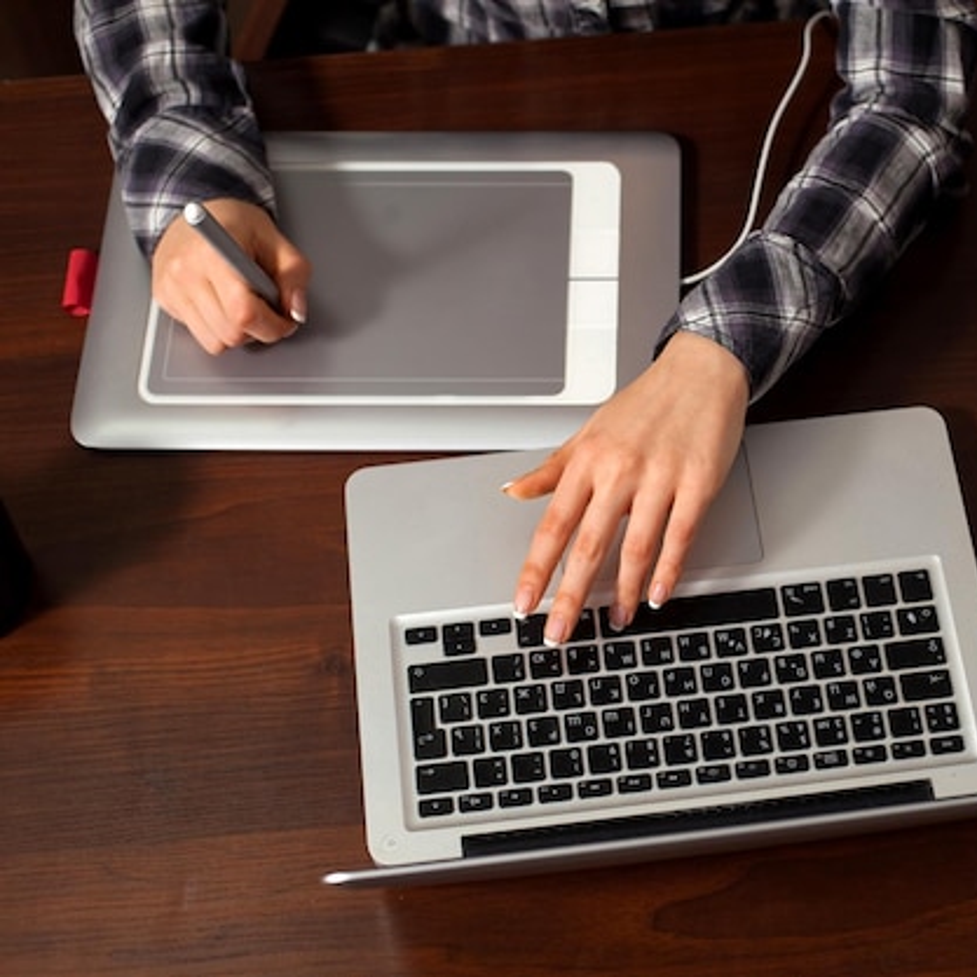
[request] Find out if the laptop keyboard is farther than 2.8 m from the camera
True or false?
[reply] False
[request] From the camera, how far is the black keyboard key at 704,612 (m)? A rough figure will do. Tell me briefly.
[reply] The depth is 1.3 m.
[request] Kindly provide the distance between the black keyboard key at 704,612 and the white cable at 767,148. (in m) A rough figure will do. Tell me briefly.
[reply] It comes to 0.3 m.
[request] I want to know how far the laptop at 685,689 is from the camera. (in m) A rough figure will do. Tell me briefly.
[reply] Somewhere near 1.2 m.
